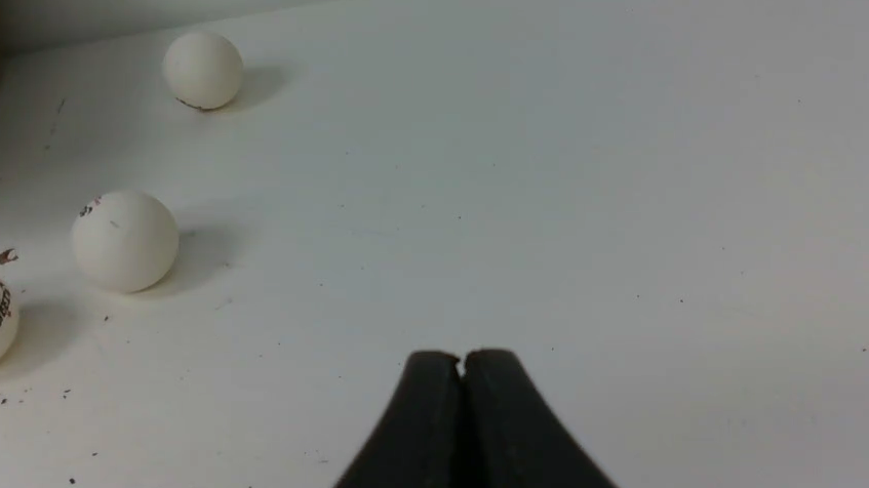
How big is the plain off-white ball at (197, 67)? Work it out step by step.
Real size ≈ 3.9 cm
Edges: (164, 56), (240, 82)
Size in the image = sqrt((240 - 164)^2 + (82 - 56)^2) = 80 px
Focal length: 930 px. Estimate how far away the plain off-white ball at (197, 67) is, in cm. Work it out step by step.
Depth = focal length * real size / size in the image = 930 * 3.9 / 80 = 45.3 cm
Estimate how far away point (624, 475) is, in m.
0.281
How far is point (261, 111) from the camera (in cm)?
47.8
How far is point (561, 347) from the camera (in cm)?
32.4
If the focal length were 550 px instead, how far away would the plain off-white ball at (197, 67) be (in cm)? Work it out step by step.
Depth = focal length * real size / size in the image = 550 * 3.9 / 80 = 26.8 cm
